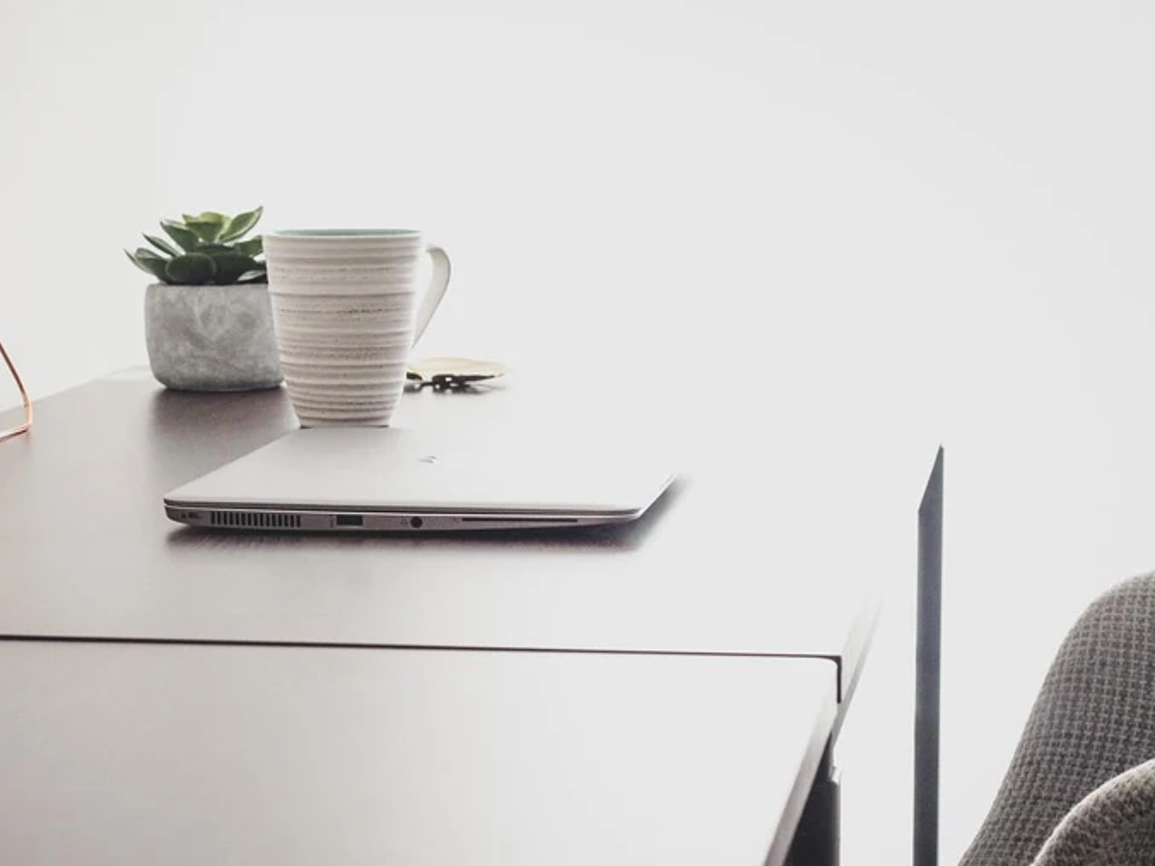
Can you estimate how wide the white ceramic mug at (349, 318) actually is (feet)?
0.3 feet
What's the actual width across the gray plant pot at (211, 337) (feet)?
0.3 feet
Quick one: the white ceramic mug at (349, 318) or the silver laptop at (410, 485), which is farther out from the camera?
the white ceramic mug
What's the distance to the gray plant pot at (211, 337) from the camera position (feet)?
5.7 feet
